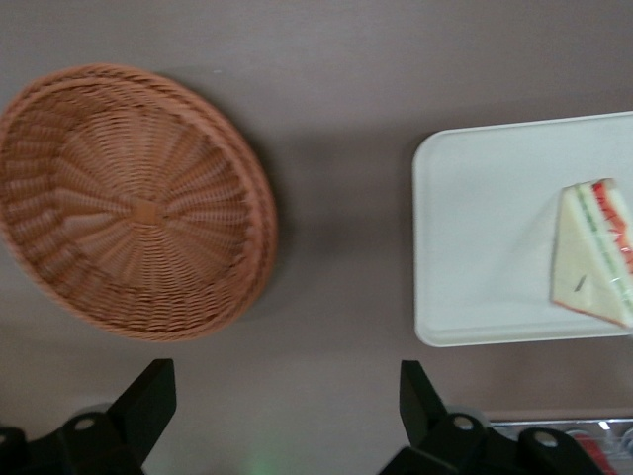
The lateral and vertical move bringing the gripper in line with the cream tray seen at [475, 228] is nineteen centimetres to the right and two centimetres up.
The distance from the fingertips to the reddish-brown woven basket seen at [138, 202] is thirty-three centimetres.
Measured against the claw, the sandwich seen at [596, 252] lies right.
